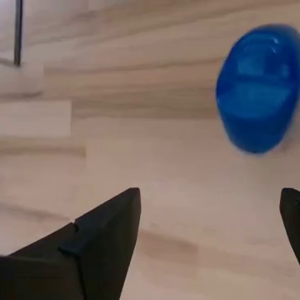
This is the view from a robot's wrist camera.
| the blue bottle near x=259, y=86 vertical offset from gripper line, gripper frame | Up: 39 mm |
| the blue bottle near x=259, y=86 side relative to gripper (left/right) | Right |
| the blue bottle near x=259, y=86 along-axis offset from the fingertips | 34 mm |
